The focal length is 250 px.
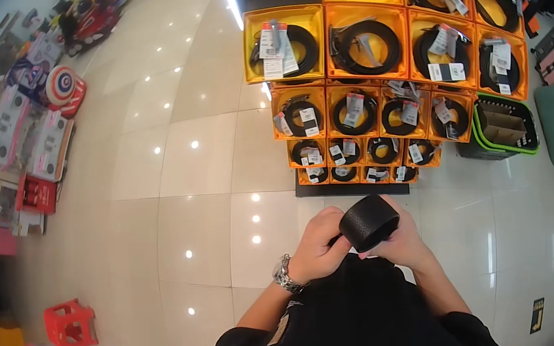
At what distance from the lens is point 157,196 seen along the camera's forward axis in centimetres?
186.1

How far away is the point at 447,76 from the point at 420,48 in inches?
2.97

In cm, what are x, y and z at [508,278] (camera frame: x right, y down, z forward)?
(161.9, 70.1, 111.3)

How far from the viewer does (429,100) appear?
1.994ft

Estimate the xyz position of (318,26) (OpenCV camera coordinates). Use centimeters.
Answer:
(6.4, -28.1, 42.0)

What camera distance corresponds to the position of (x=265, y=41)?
427 millimetres

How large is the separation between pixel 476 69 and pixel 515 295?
1.846m

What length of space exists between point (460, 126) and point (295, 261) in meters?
0.660

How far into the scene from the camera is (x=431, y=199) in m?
1.355

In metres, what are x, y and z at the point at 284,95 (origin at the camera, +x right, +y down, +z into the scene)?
(0.014, -0.225, 0.712)

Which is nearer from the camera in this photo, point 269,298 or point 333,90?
point 269,298

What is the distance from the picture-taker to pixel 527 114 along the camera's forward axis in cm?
99.8

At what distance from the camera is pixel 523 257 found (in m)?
1.146

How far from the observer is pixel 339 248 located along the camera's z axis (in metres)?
0.295

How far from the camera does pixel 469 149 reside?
1.363 m

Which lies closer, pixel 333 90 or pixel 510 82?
pixel 510 82

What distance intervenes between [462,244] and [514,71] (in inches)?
52.87

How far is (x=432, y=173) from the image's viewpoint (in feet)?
4.608

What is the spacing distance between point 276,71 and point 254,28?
0.399 ft

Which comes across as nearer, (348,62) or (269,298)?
(269,298)

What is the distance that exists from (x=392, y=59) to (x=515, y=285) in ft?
6.395
